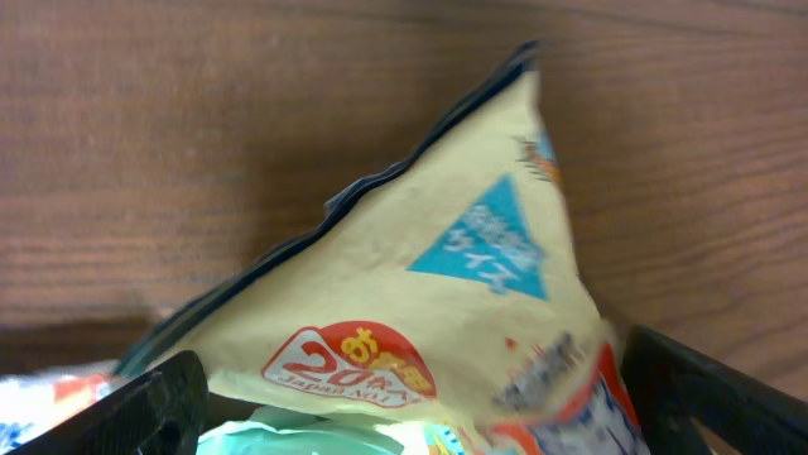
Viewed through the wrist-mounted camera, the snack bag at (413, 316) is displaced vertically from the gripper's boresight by 0.015 metres up.
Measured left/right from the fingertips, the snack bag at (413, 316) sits 0.003 metres right.
